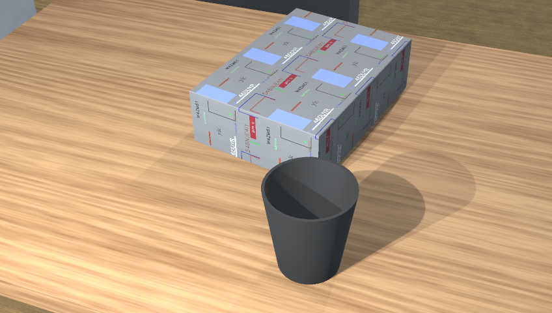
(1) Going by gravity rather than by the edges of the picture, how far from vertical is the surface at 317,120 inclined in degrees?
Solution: around 90 deg
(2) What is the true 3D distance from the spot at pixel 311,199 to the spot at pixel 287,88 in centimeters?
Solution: around 16.7 centimetres
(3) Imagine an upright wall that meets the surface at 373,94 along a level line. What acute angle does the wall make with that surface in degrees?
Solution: around 0 deg
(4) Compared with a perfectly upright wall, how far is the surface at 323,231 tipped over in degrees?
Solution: around 8 deg
